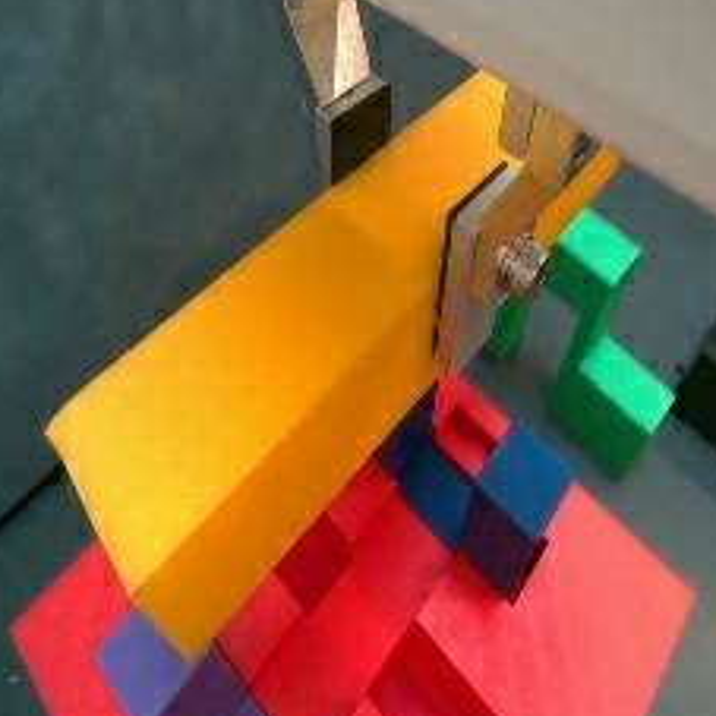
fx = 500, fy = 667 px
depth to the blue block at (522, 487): 197 mm
